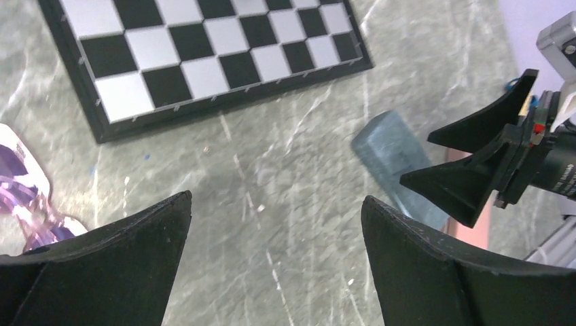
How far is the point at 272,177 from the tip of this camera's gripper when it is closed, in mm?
168

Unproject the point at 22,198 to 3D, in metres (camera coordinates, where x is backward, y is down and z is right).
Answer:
(-0.219, 0.025, -0.200)

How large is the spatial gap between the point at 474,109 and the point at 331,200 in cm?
33.2

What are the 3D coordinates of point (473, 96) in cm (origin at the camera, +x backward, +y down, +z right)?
(-49.4, -11.6, 31.7)

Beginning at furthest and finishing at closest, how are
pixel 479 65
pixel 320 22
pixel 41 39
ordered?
pixel 479 65 → pixel 320 22 → pixel 41 39

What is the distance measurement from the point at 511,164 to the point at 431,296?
0.196 m

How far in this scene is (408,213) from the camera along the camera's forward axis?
14.54 inches

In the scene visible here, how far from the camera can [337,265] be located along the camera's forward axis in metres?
0.339

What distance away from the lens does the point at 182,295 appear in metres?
0.264

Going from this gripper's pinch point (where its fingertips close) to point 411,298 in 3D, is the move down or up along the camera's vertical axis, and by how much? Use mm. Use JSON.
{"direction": "down", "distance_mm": 24}

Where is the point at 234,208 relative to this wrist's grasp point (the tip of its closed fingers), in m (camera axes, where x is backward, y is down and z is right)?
(-0.145, 0.027, -0.047)

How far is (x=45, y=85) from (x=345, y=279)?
0.347 metres

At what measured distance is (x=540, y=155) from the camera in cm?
22.6

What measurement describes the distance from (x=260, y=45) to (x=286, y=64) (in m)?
0.034

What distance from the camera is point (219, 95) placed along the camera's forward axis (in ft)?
0.916

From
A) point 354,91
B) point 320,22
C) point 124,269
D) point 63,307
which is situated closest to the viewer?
point 63,307

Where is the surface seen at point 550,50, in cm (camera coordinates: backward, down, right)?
(-20.5, -8.1, 18.6)

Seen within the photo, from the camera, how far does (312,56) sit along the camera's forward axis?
33.1 centimetres

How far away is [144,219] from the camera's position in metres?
0.103

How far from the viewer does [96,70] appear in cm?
23.7

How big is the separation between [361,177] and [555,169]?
183mm

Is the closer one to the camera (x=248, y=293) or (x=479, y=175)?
(x=479, y=175)

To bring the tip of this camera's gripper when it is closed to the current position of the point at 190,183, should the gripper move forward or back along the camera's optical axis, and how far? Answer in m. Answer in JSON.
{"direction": "forward", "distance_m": 0.130}

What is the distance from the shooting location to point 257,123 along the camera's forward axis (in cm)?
31.6

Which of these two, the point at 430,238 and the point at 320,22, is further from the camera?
the point at 320,22

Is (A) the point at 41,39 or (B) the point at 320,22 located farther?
(B) the point at 320,22
